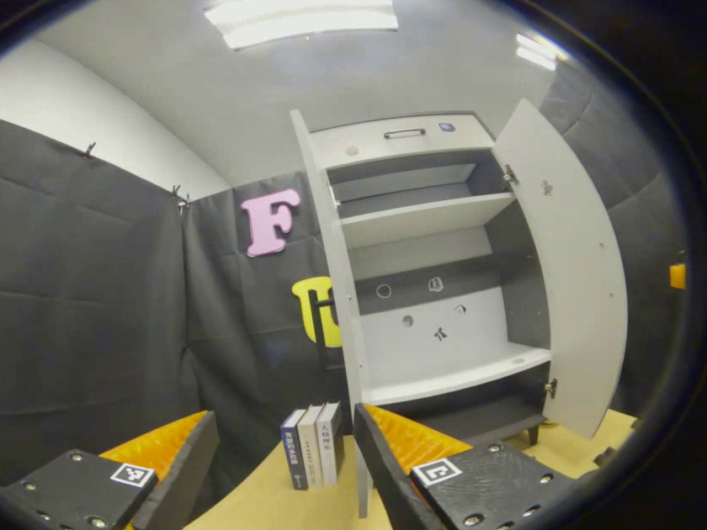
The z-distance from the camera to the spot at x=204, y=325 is 411 mm.
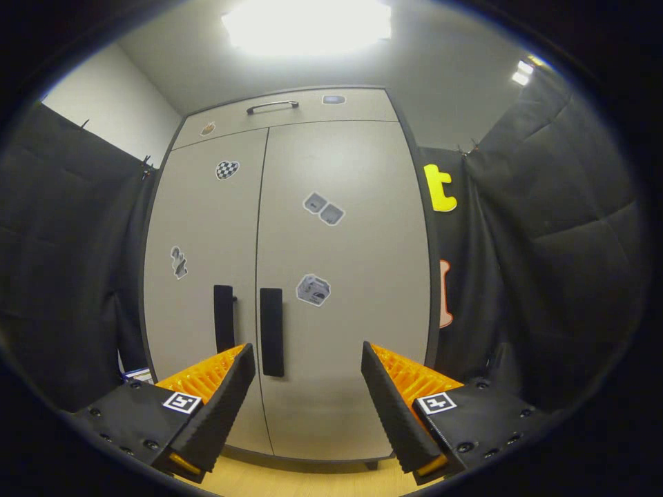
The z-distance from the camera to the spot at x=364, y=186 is 320 mm.
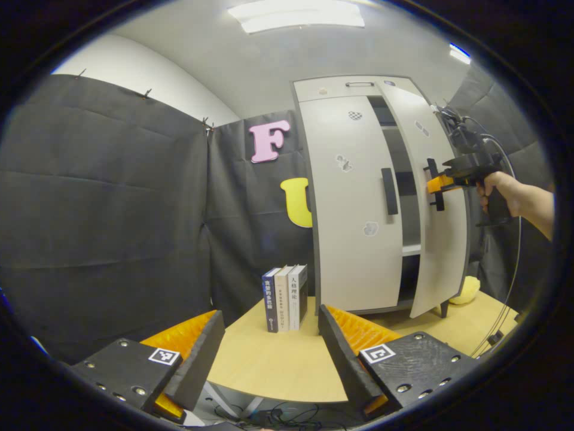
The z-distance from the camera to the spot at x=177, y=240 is 914 mm.
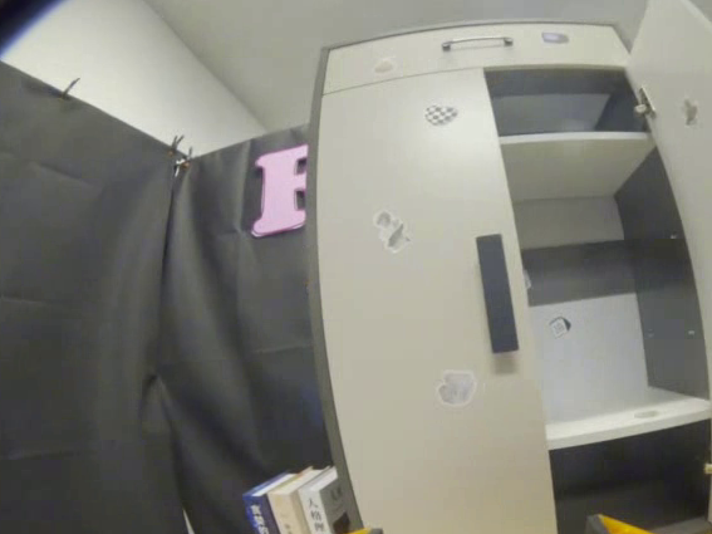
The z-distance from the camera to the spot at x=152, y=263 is 1184 mm.
